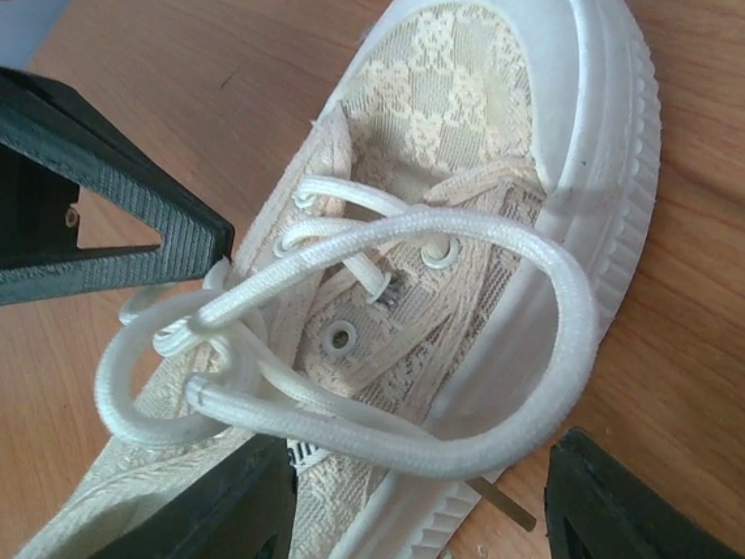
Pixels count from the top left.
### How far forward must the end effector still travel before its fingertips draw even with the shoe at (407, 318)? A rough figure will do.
About 1 inch.

